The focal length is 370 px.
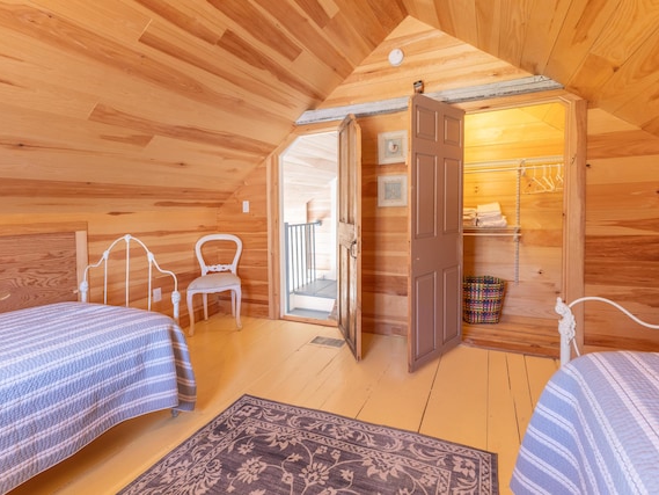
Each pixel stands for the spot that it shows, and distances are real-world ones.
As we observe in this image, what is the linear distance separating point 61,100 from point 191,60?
2.34ft

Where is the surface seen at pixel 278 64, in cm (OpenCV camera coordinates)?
(-37, -133, 267)

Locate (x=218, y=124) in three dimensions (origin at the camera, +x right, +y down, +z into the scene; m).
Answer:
(-0.86, -0.96, 2.89)

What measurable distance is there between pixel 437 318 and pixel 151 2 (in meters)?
2.62

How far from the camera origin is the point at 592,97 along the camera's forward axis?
2410mm

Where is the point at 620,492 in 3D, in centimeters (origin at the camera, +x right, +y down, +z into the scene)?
(56, 47, 68)

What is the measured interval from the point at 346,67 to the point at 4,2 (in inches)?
90.3

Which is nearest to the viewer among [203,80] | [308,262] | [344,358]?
[203,80]

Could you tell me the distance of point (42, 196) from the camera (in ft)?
8.23

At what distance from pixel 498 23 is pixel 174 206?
302 cm

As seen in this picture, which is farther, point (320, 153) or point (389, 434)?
point (320, 153)

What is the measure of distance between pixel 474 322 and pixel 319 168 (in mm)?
2882

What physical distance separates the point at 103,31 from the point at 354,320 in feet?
7.72

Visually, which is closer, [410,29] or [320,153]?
[410,29]

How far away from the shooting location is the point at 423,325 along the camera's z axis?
2679mm

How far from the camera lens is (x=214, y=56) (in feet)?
7.47

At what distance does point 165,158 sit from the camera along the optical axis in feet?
9.40

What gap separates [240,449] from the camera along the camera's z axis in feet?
5.95

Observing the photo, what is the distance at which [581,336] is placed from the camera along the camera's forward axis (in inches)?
102

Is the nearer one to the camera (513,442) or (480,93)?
(513,442)

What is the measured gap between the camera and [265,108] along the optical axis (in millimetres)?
3075

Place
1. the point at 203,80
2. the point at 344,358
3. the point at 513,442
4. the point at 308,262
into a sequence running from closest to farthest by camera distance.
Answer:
1. the point at 513,442
2. the point at 203,80
3. the point at 344,358
4. the point at 308,262

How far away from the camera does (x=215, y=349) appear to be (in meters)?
3.12
